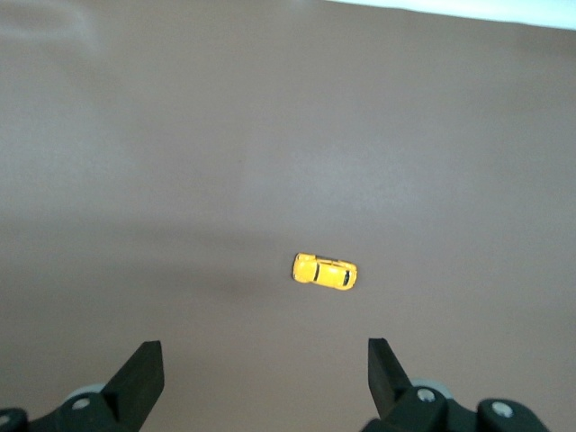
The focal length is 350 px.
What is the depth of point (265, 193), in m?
0.599
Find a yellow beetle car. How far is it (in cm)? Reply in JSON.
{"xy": [333, 274], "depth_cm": 57.4}
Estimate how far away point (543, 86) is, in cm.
58.3
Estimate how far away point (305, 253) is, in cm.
60.1
